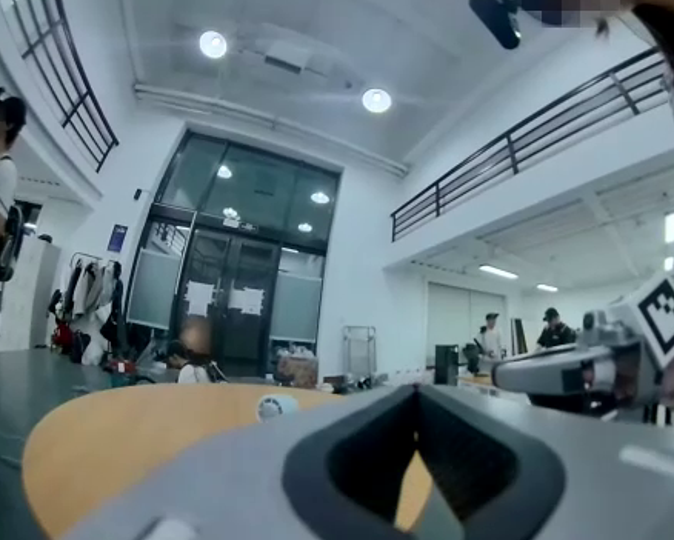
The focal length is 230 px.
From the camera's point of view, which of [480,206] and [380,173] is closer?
[480,206]

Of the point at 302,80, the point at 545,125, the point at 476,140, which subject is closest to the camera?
the point at 545,125

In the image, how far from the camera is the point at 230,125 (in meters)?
3.324

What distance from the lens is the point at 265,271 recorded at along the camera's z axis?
3518 millimetres

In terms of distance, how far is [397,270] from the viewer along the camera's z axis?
382.5 centimetres

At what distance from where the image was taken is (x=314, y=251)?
3760 millimetres

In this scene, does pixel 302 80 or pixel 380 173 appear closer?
pixel 302 80

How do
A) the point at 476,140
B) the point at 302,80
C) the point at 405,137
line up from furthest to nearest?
the point at 405,137 → the point at 302,80 → the point at 476,140

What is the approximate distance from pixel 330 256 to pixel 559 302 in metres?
4.966

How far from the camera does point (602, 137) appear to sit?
0.817 m

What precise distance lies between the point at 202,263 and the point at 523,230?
414.1 cm

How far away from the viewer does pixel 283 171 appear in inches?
151.16

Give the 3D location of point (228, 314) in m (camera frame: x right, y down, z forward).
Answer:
(-1.536, 0.609, 3.259)

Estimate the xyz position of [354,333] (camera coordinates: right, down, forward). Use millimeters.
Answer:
(234, 913, 3308)

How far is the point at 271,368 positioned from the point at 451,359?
2.779 meters

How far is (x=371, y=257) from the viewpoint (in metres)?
3.722

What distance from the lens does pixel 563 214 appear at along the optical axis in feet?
4.909

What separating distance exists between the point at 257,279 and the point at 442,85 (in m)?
3.863

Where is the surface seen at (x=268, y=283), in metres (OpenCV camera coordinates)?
(-1.010, 0.200, 3.497)

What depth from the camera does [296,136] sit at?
363.8 cm

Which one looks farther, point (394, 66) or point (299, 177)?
point (299, 177)

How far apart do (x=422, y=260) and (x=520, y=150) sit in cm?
230.0

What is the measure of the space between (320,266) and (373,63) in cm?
306.6
